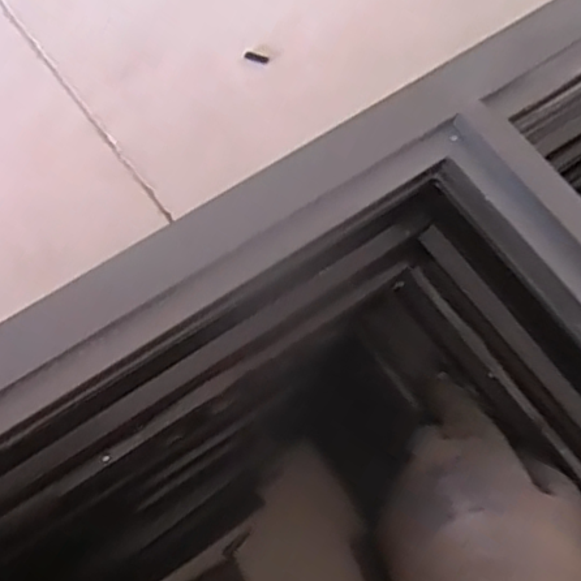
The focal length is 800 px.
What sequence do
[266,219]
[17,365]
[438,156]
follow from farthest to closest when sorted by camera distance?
[438,156] → [266,219] → [17,365]

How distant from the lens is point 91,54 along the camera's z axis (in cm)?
81.4

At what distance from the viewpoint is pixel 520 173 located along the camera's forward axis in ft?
1.259

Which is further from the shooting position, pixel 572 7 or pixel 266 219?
pixel 572 7

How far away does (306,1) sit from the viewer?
89.3cm

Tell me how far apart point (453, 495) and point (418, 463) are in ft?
0.099

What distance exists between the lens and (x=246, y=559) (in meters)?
0.648

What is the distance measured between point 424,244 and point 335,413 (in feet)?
0.938

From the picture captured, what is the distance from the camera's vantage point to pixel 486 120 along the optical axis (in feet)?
1.253

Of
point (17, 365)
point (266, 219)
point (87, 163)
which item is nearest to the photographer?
point (17, 365)

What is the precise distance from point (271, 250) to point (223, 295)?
28mm

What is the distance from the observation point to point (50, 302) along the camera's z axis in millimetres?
308

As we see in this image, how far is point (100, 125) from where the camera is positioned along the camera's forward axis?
783 mm

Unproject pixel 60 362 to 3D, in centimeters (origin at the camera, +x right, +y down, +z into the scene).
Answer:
(-9.0, 2.8, 30.6)

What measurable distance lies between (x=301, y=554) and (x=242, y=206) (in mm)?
397

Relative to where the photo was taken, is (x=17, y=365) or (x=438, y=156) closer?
(x=17, y=365)

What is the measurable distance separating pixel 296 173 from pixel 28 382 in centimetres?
14.2

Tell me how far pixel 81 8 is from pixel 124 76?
10.1cm

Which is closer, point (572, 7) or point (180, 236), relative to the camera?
point (180, 236)

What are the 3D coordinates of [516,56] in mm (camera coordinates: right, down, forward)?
(105, -110, 389)

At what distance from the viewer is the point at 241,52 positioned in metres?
0.856

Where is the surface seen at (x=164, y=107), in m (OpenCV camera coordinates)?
(-0.130, -0.187, 0.810)

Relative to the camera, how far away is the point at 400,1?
0.911m
